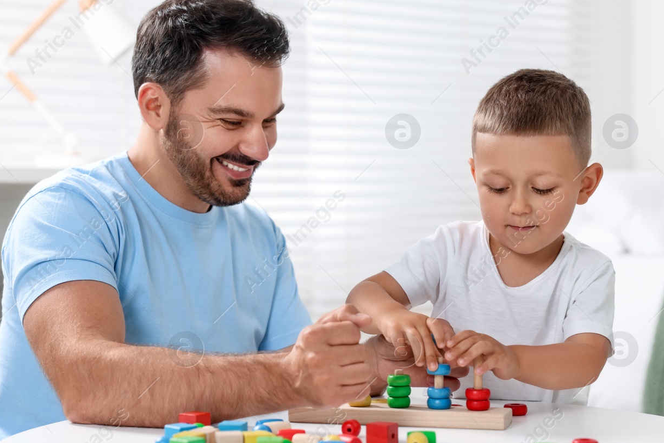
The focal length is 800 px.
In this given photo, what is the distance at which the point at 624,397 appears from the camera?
8.05 ft

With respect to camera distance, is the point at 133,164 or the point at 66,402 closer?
the point at 66,402

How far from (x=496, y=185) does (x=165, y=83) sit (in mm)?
550

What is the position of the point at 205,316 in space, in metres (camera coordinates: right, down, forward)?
(-0.20, 0.15, 1.24)

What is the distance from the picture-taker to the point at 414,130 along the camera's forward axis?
3.20 meters

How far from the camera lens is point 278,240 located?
1.47m

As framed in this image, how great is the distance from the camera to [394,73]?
10.4 ft

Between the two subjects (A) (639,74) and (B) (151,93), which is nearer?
(B) (151,93)

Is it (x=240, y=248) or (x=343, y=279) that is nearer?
(x=240, y=248)

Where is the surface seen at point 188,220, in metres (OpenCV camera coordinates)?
(-0.23, 0.00, 1.28)

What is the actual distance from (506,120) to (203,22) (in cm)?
50

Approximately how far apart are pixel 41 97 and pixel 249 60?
4.86 feet

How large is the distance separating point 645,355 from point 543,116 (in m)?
1.51

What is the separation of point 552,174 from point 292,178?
1.79 m

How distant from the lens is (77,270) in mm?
1000

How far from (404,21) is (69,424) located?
258 centimetres

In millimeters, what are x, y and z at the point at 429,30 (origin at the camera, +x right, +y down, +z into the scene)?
(392, -772, 3272)

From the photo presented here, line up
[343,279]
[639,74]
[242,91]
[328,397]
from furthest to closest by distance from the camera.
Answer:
[639,74] > [343,279] > [242,91] > [328,397]

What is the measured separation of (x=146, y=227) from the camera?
47.8 inches

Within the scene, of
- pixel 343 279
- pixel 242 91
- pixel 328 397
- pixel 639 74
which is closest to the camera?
pixel 328 397

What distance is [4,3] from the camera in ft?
7.93

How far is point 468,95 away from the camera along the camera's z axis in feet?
10.9

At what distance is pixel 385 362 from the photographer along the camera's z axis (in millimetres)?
1138
